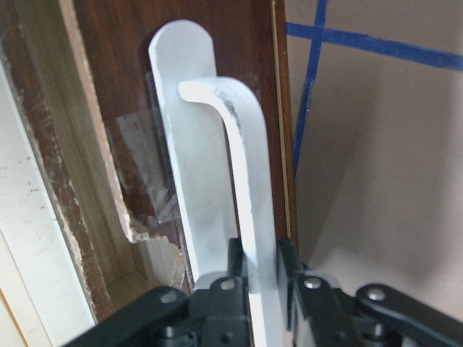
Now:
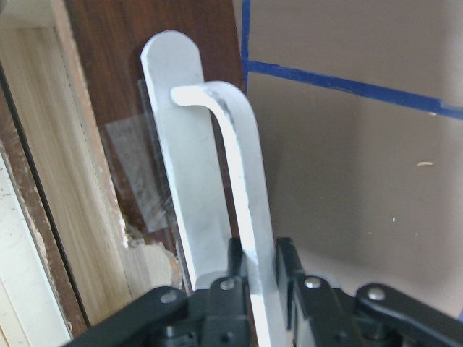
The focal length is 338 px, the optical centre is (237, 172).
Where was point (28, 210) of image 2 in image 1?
[61, 210]
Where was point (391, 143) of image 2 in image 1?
out of view
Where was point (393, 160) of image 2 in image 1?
out of view
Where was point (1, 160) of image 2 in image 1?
[29, 146]
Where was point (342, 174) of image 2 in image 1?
[440, 176]
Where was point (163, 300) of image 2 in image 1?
on the gripper
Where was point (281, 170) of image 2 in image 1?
[351, 165]
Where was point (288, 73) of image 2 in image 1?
[380, 46]
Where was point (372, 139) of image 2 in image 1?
out of view
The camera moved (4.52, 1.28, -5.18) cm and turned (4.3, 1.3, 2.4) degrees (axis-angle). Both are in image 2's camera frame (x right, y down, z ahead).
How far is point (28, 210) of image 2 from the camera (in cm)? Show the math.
Match in image 1: (61, 210)
Lens distortion: small
Corrected for the turn = (61, 210) rotated by (-4.3, -1.3, -2.4) degrees = (51, 244)
Shift in y = 244 − 210 = 34 px
Pixels from centre = 244 − 172 = 72 px
Depth = (focal length × move down − pixels from centre × move ahead) ÷ shift = (338 × 1.28 − 72 × (-5.18)) ÷ 34 = (432.64 − (-372.96)) ÷ 34 = 805.6 ÷ 34 = 23.7 cm
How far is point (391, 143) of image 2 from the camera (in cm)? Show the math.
Match in image 1: out of view, so can't triangulate
Estimated depth ≈ 24.6 cm
